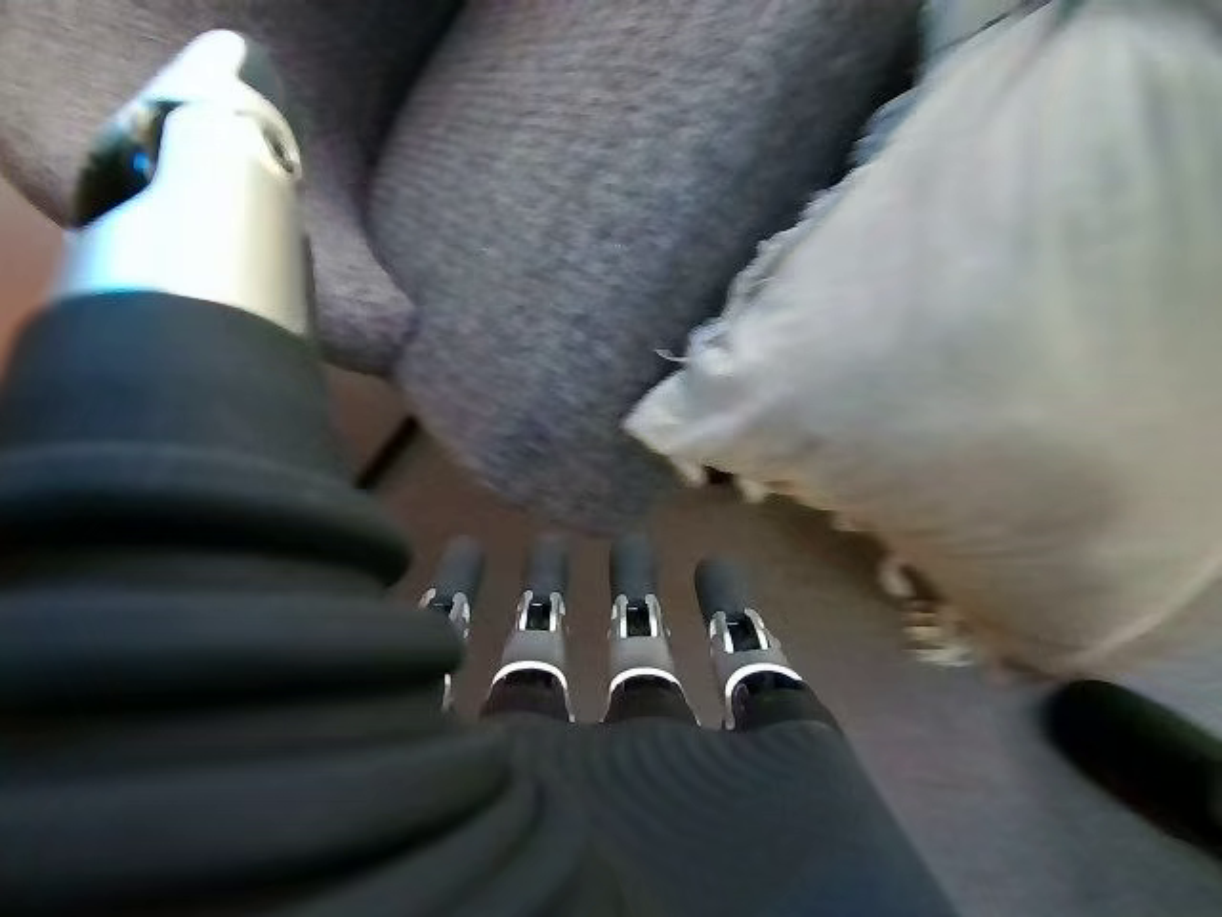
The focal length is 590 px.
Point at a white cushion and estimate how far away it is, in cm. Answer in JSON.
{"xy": [1032, 363], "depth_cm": 29.6}
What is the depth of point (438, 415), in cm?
42.8
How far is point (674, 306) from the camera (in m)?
0.370
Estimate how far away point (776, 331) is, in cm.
33.7
